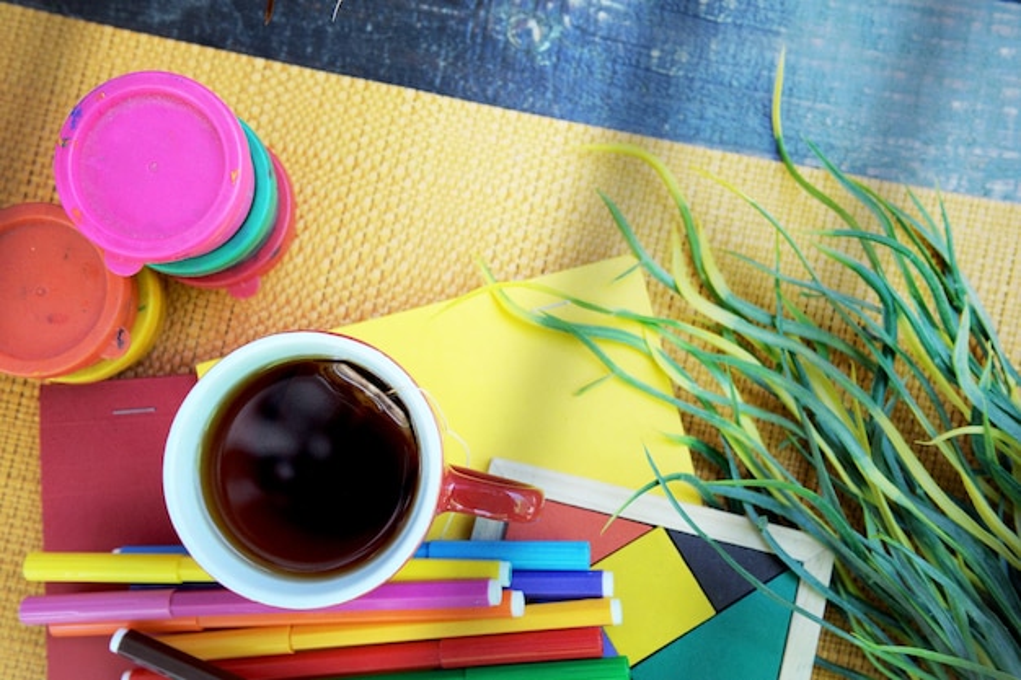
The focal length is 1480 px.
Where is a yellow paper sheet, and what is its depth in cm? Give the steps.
Position in the image: (532, 384)
Opposite edges: (199, 369), (679, 428)
Span in pixels = √((679 - 199)² + (428 - 369)²) = 484 px
Actual span ≈ 15.8 cm
Depth = focal length · actual span / span in pixels = 1480 · 15.8 / 484 = 48.3 cm
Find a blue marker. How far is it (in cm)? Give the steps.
Position in the image: (516, 553)
Opposite edges: (419, 548), (591, 556)
Span in pixels = √((591 - 419)² + (556 - 548)²) = 172 px
Actual span ≈ 5.3 cm
Depth = focal length · actual span / span in pixels = 1480 · 5.3 / 172 = 45.6 cm
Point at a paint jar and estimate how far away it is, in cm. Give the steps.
Position in the image: (154, 170)
Opposite edges: (67, 118), (242, 222)
Span in pixels = √((242 - 67)² + (222 - 118)²) = 204 px
Actual span ≈ 6.1 cm
Depth = focal length · actual span / span in pixels = 1480 · 6.1 / 204 = 44.3 cm
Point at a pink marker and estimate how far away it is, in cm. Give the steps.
Position in the image: (240, 605)
Opposite edges: (18, 612), (501, 592)
Span in pixels = √((501 - 18)² + (612 - 592)²) = 483 px
Actual span ≈ 14.8 cm
Depth = focal length · actual span / span in pixels = 1480 · 14.8 / 483 = 45.3 cm
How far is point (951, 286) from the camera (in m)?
0.475
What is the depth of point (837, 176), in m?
0.483
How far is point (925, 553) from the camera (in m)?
0.465
